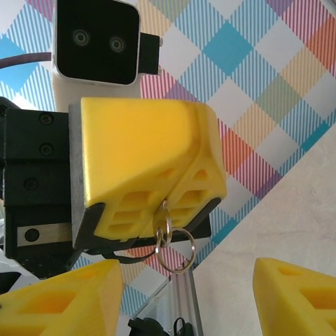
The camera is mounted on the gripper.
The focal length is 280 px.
required vertical gripper shift to the key at (165, 212), wrist frame - up: 0.7 inches
the key at (165, 212) depth along approach from the fingertips - 0.3 inches
sideways offset of the key at (165, 212) from fingertips - left: 0.3 inches
